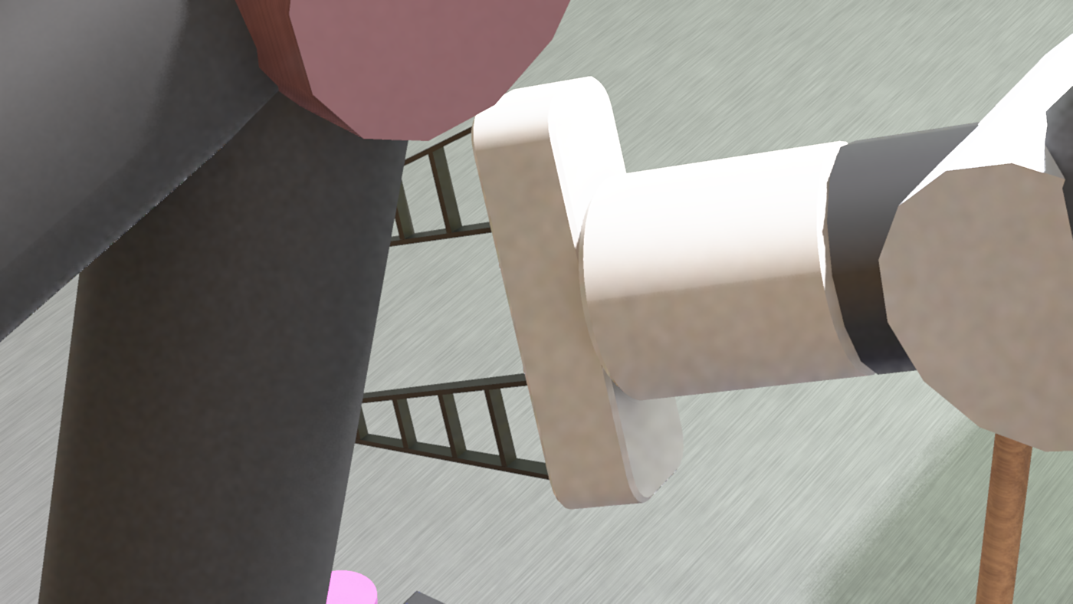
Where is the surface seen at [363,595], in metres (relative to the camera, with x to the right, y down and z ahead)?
(-0.068, 0.115, 0.962)

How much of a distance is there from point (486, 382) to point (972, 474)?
1.46m

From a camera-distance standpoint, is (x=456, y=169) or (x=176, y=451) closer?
(x=176, y=451)

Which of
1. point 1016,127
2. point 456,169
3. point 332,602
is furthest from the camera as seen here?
point 456,169

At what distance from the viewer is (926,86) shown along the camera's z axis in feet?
8.96

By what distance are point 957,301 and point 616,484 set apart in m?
0.13

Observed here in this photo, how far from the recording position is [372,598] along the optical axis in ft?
3.15

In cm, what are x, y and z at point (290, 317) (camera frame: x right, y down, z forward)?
(-5.5, 0.4, 55.1)

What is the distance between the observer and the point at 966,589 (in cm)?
205.9

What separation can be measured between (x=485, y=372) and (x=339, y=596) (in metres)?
1.35

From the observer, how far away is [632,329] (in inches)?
28.63

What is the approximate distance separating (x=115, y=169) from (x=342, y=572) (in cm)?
49.9

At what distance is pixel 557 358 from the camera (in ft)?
2.46

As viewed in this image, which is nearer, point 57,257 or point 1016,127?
point 57,257

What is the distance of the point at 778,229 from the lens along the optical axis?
2.317 ft

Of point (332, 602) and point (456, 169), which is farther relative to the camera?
point (456, 169)

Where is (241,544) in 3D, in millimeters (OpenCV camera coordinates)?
(-69, 57, 573)

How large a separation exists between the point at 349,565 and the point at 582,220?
1.39 meters

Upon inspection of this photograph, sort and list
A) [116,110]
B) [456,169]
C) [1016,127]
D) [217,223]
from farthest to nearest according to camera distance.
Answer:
[456,169], [1016,127], [217,223], [116,110]

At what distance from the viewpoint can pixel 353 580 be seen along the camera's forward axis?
3.180 feet

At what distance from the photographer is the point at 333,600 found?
3.149 feet

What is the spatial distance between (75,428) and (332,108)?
0.389 ft

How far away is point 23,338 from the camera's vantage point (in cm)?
237.4
